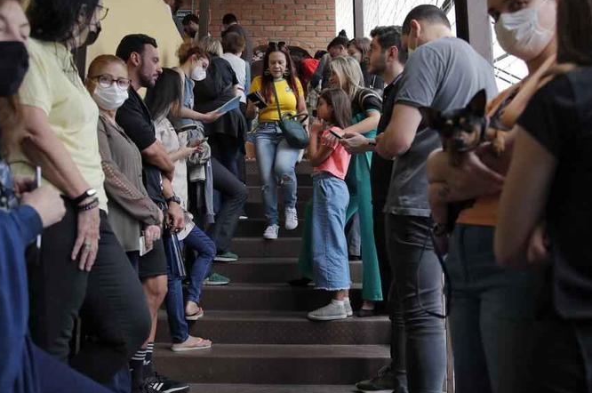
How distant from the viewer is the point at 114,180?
2.73m

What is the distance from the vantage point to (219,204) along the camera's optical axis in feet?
15.9

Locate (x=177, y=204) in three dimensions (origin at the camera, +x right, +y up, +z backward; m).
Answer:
(-0.62, -0.04, -3.55)

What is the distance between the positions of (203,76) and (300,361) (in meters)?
2.41

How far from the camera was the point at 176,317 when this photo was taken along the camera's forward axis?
12.4 ft

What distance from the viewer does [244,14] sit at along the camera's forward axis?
11350mm

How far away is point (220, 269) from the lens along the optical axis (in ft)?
15.5

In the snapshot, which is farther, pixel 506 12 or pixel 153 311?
pixel 153 311

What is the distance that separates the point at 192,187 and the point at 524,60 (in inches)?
120

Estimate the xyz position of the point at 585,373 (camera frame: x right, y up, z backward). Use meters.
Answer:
(0.44, -0.27, -1.04)

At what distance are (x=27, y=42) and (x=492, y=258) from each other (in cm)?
130

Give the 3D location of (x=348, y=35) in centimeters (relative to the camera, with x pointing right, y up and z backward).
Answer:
(88, 268, -1125)

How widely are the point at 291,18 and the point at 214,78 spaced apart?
6.37 metres

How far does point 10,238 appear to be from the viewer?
1.35 meters

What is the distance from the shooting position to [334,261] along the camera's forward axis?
160 inches

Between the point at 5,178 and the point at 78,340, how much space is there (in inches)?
64.9

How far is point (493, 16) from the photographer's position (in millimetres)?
1697

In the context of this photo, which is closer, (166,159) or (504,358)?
(504,358)

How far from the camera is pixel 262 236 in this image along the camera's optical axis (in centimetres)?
531

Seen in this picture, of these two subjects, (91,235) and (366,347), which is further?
(366,347)

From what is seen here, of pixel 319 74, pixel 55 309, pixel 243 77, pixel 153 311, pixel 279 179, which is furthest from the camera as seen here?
pixel 319 74

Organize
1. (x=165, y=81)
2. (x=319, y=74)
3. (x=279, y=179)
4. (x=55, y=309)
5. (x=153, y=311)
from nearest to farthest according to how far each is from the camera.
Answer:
(x=55, y=309) → (x=153, y=311) → (x=165, y=81) → (x=279, y=179) → (x=319, y=74)

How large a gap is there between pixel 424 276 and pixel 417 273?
0.08 m
